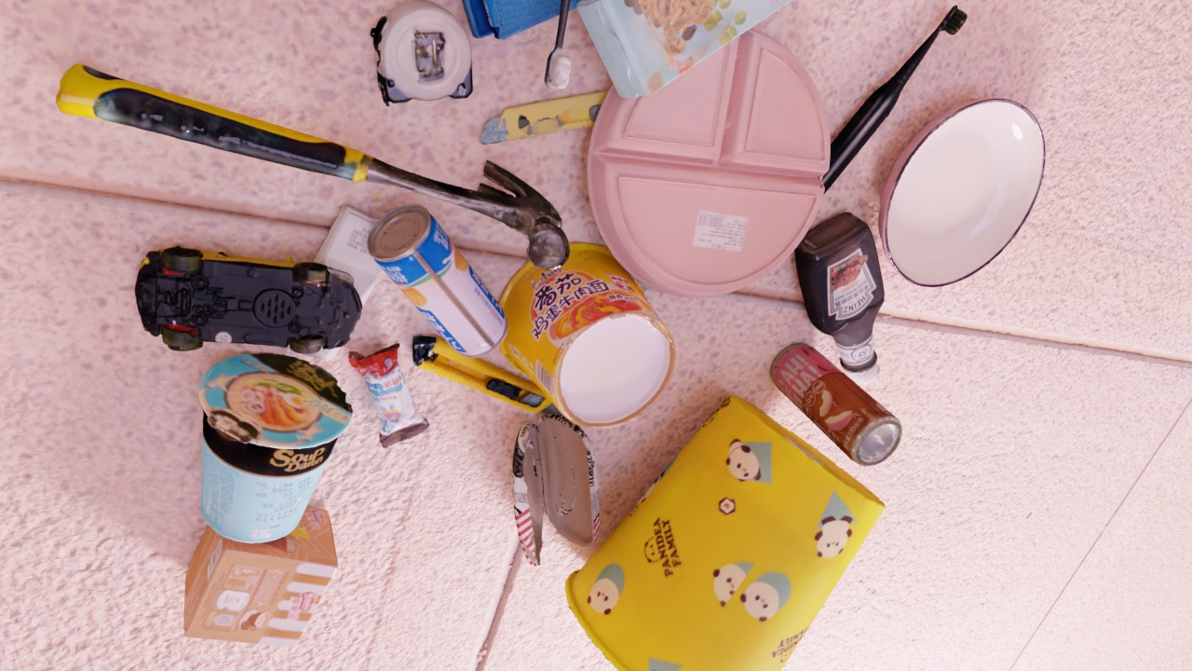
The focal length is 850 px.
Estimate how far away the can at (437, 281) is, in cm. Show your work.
Edges: (384, 215), (492, 350)
True size ≈ 13.4 cm
Size in the image = √((492 − 384)² + (350 − 215)²) = 173 px
Depth = focal length × true size ÷ size in the image = 850 × 13.4 ÷ 173 = 65.8 cm
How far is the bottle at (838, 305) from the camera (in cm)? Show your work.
Edges: (829, 217), (861, 379)
True size ≈ 16.7 cm
Size in the image = √((861 − 829)² + (379 − 217)²) = 165 px
Depth = focal length × true size ÷ size in the image = 850 × 16.7 ÷ 165 = 86.0 cm
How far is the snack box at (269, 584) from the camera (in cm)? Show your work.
Edges: (186, 573), (334, 573)
True size ≈ 12.6 cm
Size in the image = 334 − 186 = 148 px
Depth = focal length × true size ÷ size in the image = 850 × 12.6 ÷ 148 = 72.4 cm
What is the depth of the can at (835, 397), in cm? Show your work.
Edges: (776, 355), (892, 453)
True size ≈ 15.0 cm
Size in the image = √((892 − 776)² + (453 − 355)²) = 152 px
Depth = focal length × true size ÷ size in the image = 850 × 15.0 ÷ 152 = 83.9 cm
